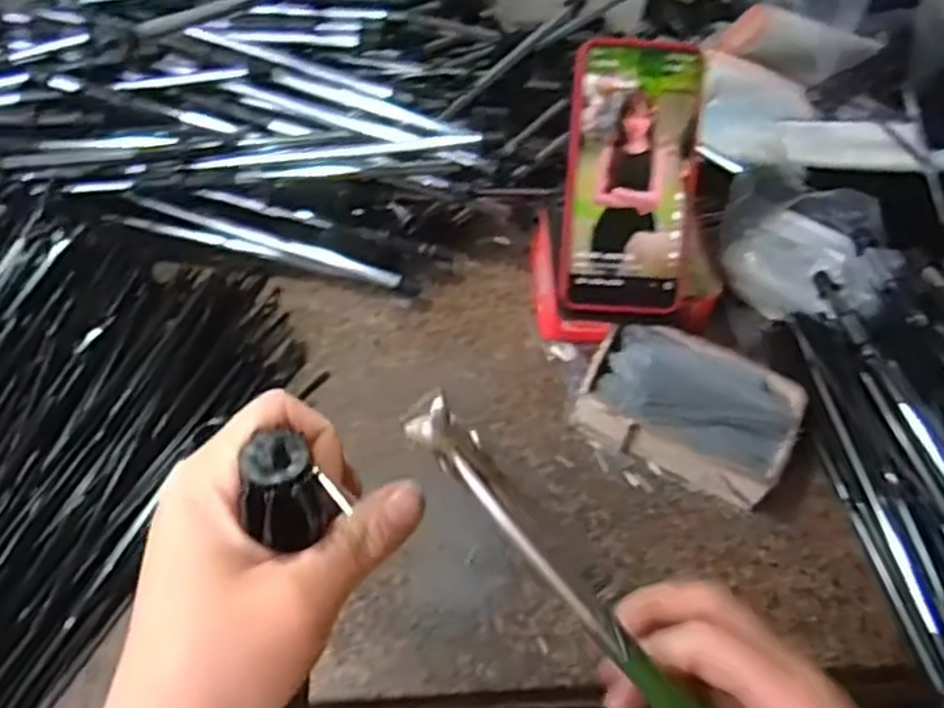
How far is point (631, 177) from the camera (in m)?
0.490
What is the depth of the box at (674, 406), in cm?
51.9
